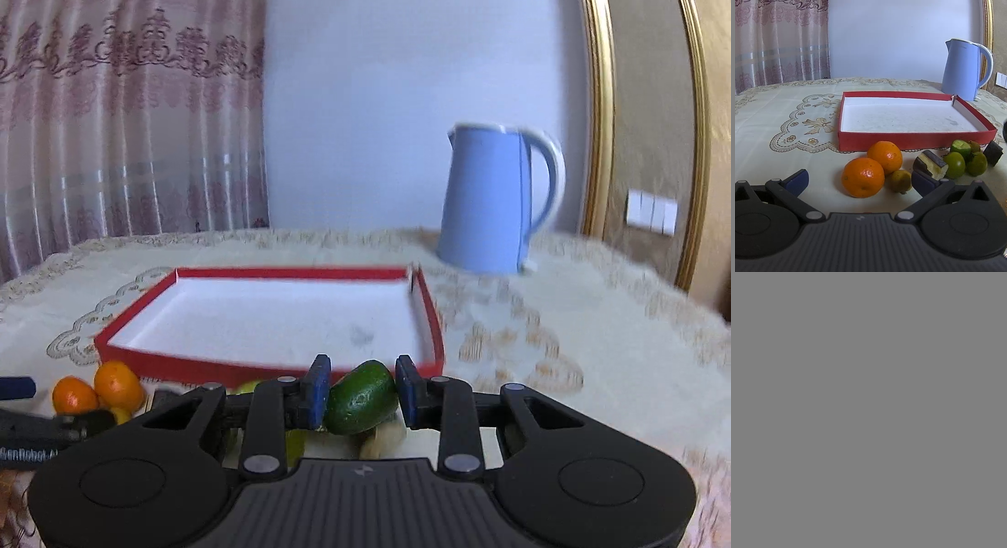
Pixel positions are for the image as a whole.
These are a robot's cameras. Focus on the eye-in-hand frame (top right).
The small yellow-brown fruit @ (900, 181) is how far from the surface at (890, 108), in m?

Approximately 0.23m.

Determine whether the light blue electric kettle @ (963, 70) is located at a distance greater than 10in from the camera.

Yes

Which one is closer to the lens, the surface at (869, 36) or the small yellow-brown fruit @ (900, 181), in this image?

The nearer one is the small yellow-brown fruit @ (900, 181).

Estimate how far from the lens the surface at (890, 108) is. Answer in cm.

About 36cm from the camera.

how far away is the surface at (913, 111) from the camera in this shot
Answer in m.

Its depth is about 0.36m.

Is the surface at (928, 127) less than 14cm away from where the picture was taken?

No

